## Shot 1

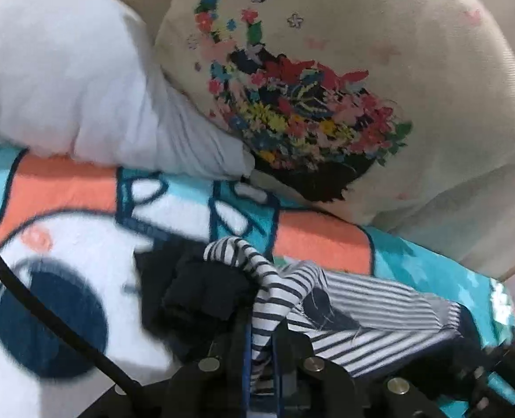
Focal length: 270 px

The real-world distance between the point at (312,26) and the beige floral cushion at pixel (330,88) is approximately 0.047m.
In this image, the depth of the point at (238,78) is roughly 0.185m.
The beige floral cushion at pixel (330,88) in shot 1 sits 0.169m from the camera.
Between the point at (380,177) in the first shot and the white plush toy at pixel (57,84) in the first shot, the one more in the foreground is the white plush toy at pixel (57,84) in the first shot.
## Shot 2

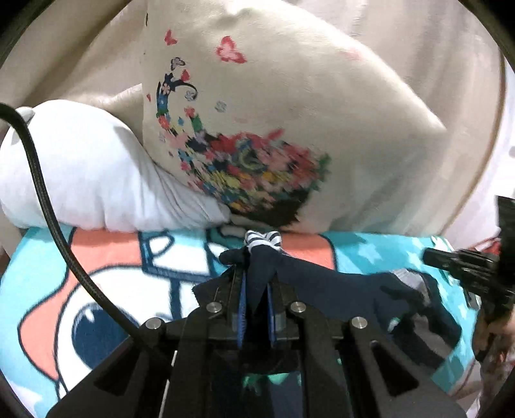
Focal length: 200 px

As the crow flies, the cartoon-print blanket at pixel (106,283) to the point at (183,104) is 0.227m.
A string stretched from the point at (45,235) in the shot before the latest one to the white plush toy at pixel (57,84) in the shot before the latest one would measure 0.126m.
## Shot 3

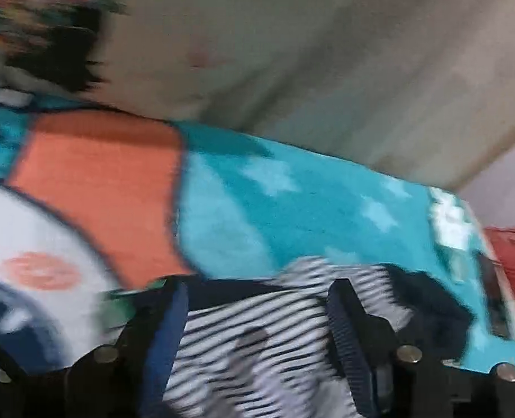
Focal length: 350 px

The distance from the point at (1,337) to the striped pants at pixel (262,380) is 0.150m.
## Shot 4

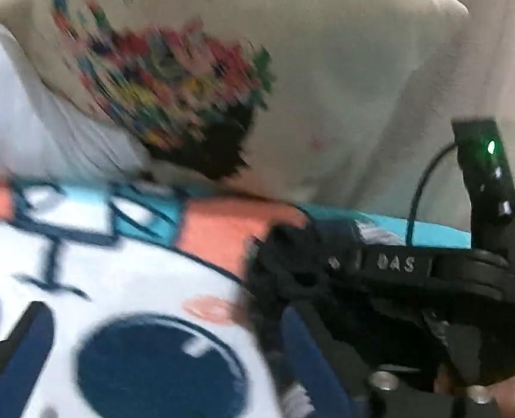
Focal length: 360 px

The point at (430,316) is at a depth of 0.176m.
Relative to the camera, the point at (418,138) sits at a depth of 0.423m.
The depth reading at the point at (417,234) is 0.446m.
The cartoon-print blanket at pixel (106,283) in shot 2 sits 0.187m from the camera.
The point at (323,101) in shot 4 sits 0.317m from the camera.
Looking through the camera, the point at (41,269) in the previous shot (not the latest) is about 0.182m away.
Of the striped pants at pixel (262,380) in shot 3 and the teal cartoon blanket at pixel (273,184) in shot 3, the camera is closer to the striped pants.
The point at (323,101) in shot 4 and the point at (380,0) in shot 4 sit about 0.108m from each other.
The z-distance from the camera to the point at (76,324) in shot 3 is 0.176m.
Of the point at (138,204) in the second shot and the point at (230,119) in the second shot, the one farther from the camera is the point at (138,204) in the second shot.
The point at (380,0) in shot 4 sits 0.245m from the camera.
